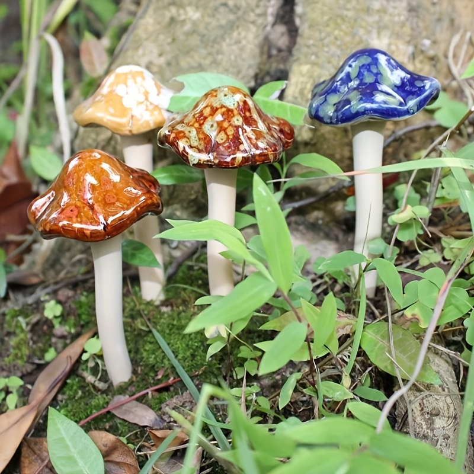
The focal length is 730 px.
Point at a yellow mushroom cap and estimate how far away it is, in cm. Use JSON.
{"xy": [126, 103], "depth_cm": 32.6}
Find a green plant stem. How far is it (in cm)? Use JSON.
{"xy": [357, 327], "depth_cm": 27.3}
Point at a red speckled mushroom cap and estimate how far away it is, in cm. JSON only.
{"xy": [227, 132], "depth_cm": 29.2}
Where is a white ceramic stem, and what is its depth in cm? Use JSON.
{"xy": [368, 191], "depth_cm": 33.1}
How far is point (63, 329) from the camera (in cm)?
37.0
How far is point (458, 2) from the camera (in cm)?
40.7
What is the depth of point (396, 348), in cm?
27.9
